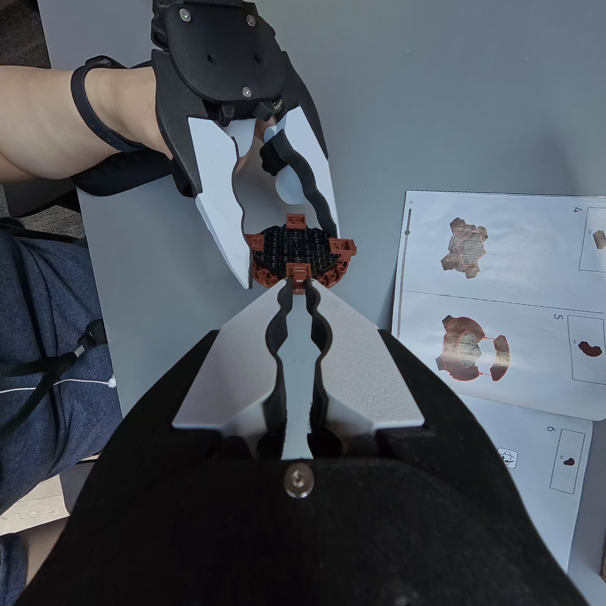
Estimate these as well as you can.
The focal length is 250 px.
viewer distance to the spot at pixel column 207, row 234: 29.4 cm.
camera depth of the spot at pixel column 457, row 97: 24.2 cm.
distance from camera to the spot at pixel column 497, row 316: 22.8 cm.
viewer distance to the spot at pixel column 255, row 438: 7.3 cm.
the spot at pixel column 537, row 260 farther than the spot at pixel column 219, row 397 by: 15.7 cm.
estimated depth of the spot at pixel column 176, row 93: 13.9 cm.
